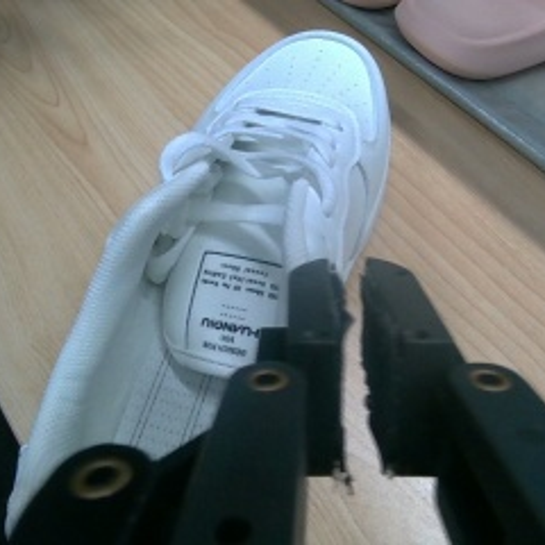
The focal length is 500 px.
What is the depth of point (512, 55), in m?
0.308
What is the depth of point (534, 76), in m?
0.327
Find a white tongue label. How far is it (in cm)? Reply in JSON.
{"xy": [241, 282], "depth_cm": 18.0}
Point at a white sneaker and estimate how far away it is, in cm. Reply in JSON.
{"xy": [262, 205], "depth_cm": 17.9}
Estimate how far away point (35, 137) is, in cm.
29.0
